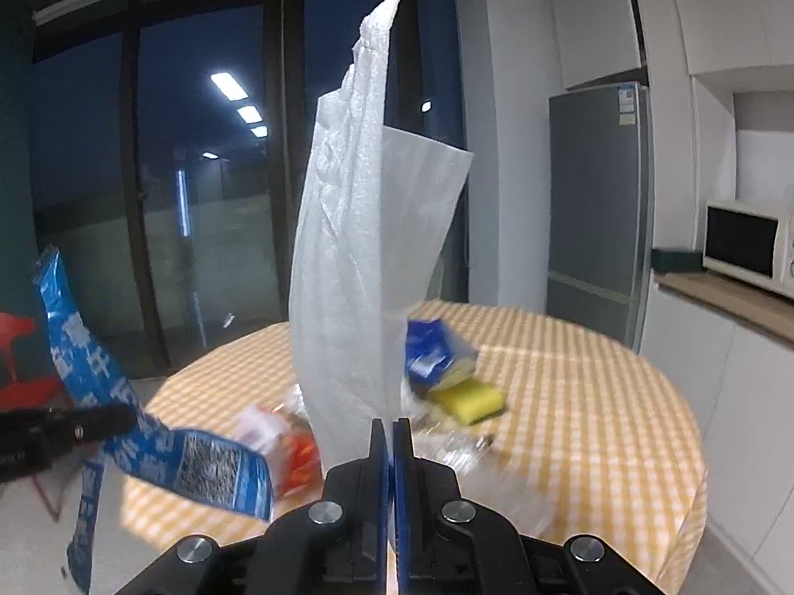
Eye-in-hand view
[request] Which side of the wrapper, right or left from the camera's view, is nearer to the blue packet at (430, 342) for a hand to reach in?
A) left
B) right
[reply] B
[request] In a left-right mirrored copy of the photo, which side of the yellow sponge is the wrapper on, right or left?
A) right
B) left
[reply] A
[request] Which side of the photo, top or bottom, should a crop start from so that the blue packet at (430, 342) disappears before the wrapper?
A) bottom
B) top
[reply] B
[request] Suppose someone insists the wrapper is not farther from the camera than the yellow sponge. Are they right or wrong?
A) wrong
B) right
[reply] B
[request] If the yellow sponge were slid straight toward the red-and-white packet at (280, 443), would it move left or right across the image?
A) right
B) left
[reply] B
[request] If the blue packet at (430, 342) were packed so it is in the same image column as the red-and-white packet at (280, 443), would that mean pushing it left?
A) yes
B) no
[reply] A
